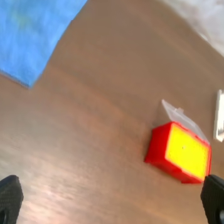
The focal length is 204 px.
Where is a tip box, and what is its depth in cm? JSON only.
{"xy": [180, 152], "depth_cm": 39.3}
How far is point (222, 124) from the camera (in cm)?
58.0
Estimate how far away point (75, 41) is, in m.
0.416
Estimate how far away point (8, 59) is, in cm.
33.3
